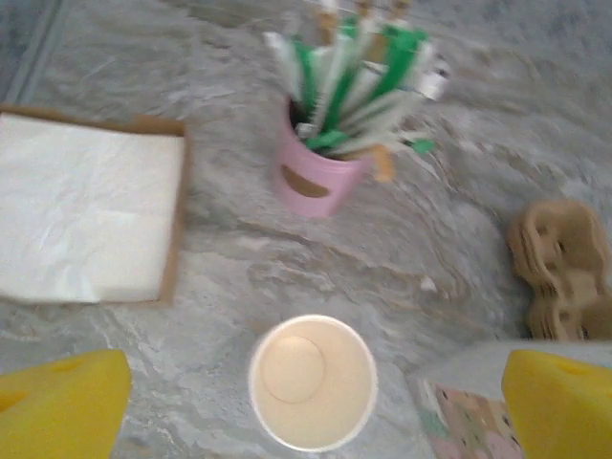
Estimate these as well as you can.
Give me the depth of the spot at (112,309). Measure in inches. A rough figure will do. Tell me briefly. Measured from the camera, the spot at (112,309) is 16 inches away.
Camera distance of the spot at (122,117)? Measure in inches. A rough figure will do. Tell me briefly. Measured from the camera, the spot at (122,117) is 19 inches away.
Need depth of the spot at (562,119) from the camera. Measure in inches. A rough figure will do. Tell me briefly. From the lens, the spot at (562,119) is about 23 inches away.
The spot at (383,37) from the spot at (245,78), distance? Measure in inches. A rough figure will do. Tell me briefly. Taking depth into account, the spot at (383,37) and the spot at (245,78) are 11 inches apart.
I want to know how far the spot at (245,78) is from the camera. Measure in inches. A rough figure will do. Tell me briefly. Along the camera's viewing axis, the spot at (245,78) is 20 inches out.
